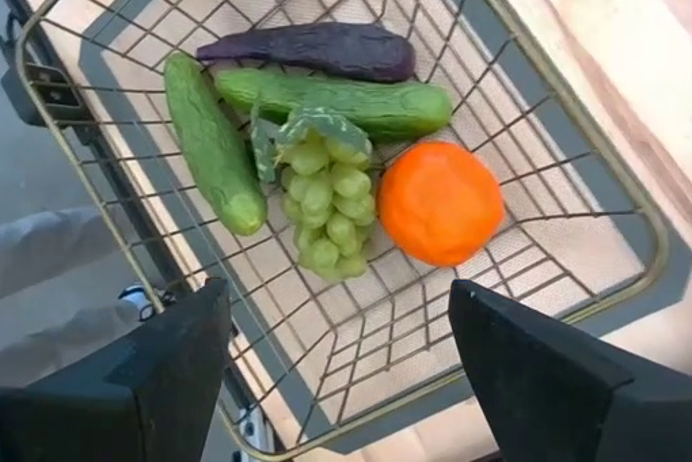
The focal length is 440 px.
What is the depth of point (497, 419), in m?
0.086
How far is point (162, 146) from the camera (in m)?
0.372
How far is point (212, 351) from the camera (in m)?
0.089
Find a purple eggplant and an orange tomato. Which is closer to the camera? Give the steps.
Purple eggplant: pixel (308, 50), depth: about 29.3 cm
Orange tomato: pixel (440, 205), depth: about 24.6 cm
Compare the depths: 24.6 < 29.3
Answer: orange tomato
